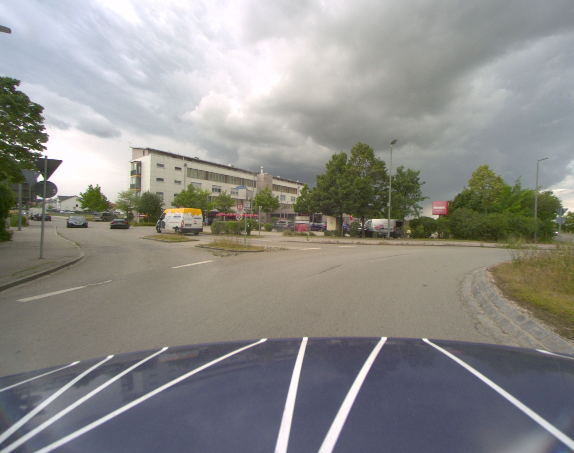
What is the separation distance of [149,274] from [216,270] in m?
1.86

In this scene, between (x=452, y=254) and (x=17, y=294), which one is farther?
(x=452, y=254)

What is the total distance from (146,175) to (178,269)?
48.1 m

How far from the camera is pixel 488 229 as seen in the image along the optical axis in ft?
63.0

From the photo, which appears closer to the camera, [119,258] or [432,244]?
[119,258]

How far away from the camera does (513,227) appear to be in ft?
66.7

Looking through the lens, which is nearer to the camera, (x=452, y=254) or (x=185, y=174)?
(x=452, y=254)

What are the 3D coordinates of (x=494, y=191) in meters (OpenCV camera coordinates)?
(25.19, -4.23, 26.09)

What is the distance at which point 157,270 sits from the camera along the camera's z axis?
786 cm

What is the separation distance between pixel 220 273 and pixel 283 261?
8.83ft

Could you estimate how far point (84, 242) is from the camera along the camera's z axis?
52.0ft

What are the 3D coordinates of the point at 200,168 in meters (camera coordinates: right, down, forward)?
(-19.26, -13.07, 54.38)

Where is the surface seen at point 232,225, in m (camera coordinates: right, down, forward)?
(-4.86, -0.06, 21.89)

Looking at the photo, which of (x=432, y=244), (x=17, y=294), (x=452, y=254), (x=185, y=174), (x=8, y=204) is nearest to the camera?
(x=17, y=294)

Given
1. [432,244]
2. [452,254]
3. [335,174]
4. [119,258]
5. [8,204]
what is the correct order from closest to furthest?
[119,258] → [452,254] → [8,204] → [432,244] → [335,174]

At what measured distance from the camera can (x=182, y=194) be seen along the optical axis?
140 feet

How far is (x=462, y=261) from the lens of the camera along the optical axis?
9986mm

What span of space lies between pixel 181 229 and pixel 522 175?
1341 inches

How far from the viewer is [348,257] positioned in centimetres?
1053

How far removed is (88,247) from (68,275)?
24.1 feet

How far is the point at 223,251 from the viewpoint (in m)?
11.6

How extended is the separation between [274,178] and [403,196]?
55.9 m

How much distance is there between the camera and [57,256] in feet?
33.5
